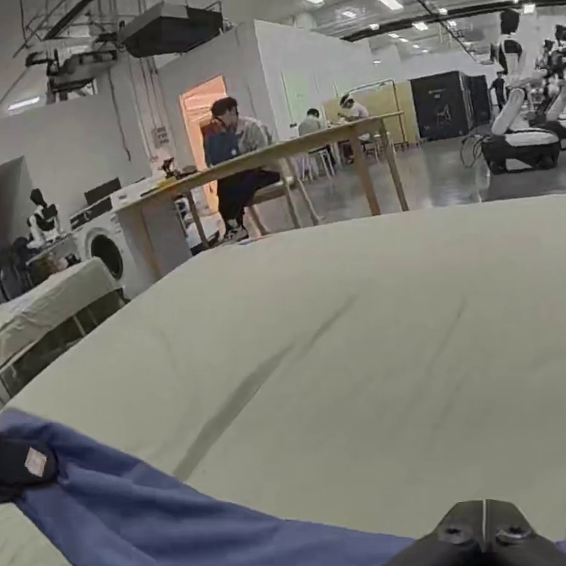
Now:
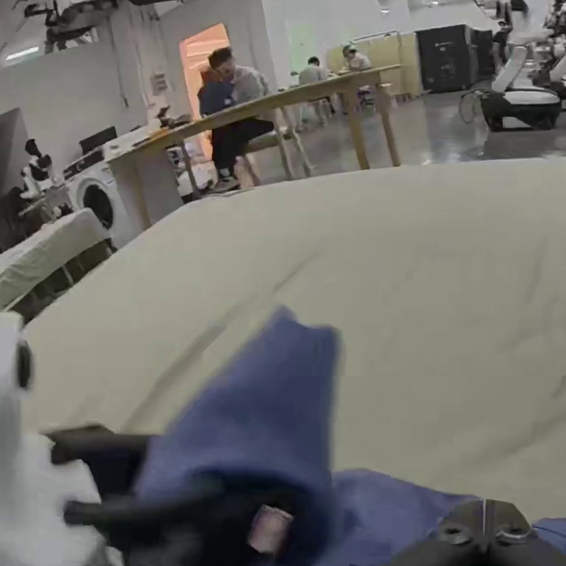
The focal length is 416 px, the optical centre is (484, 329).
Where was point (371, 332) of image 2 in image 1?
[435, 372]
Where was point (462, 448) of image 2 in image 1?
out of view
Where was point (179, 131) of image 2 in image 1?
[186, 181]
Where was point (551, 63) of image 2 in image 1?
[546, 104]
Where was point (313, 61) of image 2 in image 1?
[312, 112]
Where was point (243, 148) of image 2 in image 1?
[249, 199]
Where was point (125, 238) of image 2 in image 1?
[136, 288]
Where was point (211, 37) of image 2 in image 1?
[210, 90]
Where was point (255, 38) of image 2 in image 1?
[253, 90]
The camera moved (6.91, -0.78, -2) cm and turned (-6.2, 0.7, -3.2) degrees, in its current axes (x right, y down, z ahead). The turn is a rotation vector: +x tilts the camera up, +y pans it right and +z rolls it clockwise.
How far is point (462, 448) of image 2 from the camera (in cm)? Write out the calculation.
In image 1: out of view, so can't triangulate
Estimated depth ≈ 32.5 cm
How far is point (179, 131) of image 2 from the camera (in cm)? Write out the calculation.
In image 1: (186, 181)
Lens distortion: too large to triangulate
Estimated depth ≈ 166.1 cm
